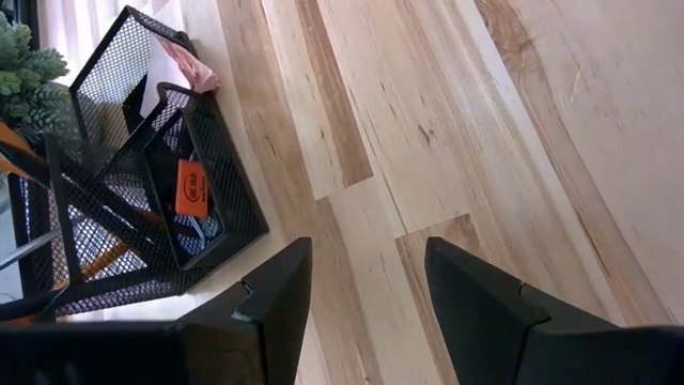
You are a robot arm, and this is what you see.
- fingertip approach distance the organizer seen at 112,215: 104 millimeters
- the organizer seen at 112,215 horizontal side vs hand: Left
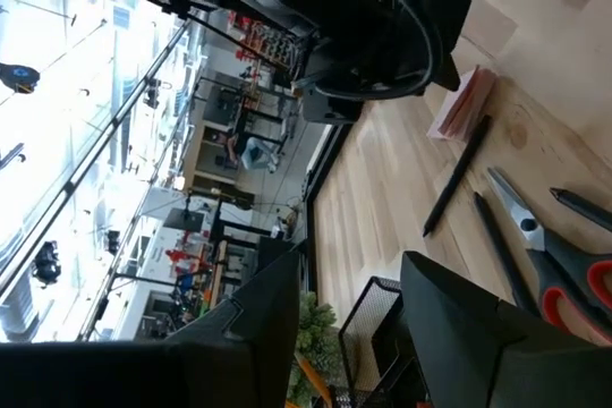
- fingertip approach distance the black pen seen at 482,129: 272 millimeters
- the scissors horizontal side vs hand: Right
